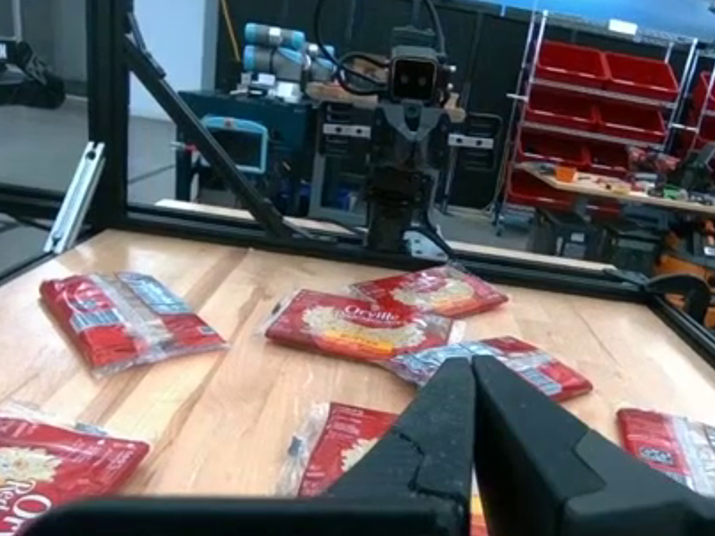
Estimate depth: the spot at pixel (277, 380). 45cm.
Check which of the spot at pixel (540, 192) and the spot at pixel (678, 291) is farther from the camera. The spot at pixel (540, 192).
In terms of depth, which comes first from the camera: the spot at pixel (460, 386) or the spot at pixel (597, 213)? The spot at pixel (460, 386).
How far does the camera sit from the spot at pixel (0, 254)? 288cm.
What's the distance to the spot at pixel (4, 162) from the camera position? 382cm.
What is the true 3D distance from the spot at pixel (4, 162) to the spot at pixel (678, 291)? 412cm.
